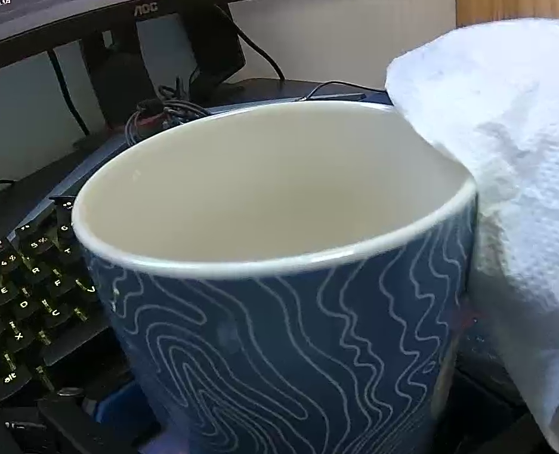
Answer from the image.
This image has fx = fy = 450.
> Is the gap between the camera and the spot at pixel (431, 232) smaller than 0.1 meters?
Yes.
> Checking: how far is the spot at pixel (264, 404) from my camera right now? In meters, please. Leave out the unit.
0.07
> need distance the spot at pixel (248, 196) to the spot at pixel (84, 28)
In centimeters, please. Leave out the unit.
28
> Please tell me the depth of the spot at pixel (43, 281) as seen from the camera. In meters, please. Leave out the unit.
0.18
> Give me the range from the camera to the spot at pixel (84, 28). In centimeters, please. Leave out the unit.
31
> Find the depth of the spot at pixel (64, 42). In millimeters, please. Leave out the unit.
305
